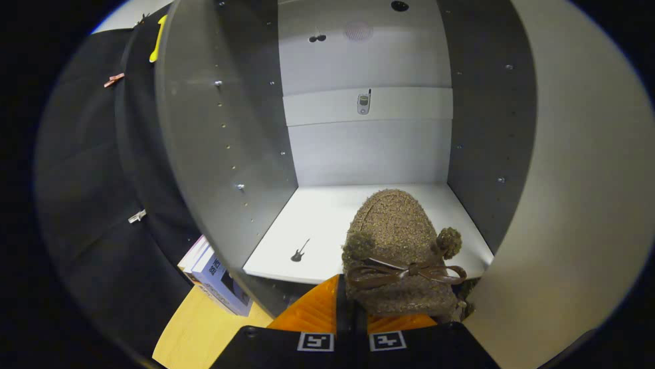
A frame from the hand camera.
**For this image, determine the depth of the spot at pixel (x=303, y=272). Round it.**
10 inches

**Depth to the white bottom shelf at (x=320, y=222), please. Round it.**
14 inches

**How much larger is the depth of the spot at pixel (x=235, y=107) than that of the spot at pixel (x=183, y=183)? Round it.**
3 inches

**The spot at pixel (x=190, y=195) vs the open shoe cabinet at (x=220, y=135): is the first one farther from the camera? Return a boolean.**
False

